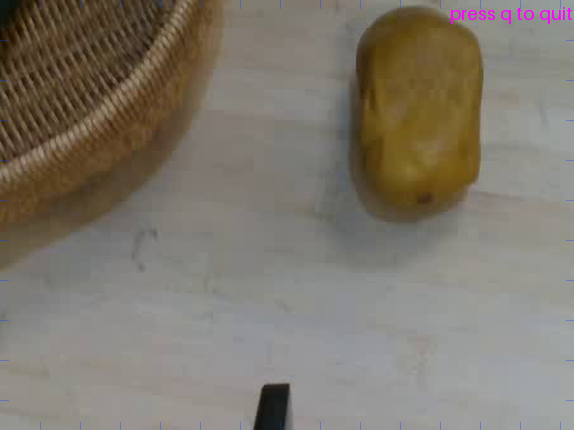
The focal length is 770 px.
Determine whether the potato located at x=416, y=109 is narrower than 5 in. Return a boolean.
true

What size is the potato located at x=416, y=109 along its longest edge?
3.6 in

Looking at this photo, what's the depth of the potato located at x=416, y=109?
13.0 in

